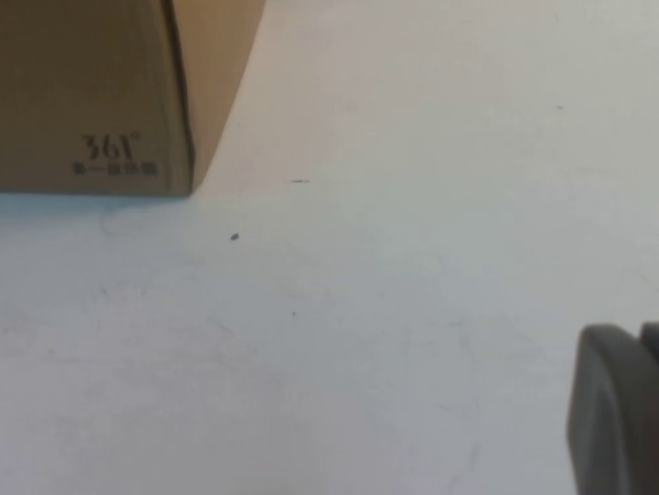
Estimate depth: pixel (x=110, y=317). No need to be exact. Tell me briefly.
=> Maybe 31 cm.
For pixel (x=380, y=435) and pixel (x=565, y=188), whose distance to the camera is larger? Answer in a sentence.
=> Pixel (x=565, y=188), it's more distant.
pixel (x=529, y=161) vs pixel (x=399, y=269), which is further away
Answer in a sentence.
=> Pixel (x=529, y=161) is further away.
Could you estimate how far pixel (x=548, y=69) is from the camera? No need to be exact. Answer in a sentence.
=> The camera is 45 cm from pixel (x=548, y=69).
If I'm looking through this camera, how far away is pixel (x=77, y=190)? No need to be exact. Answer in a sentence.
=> The depth is 36 cm.
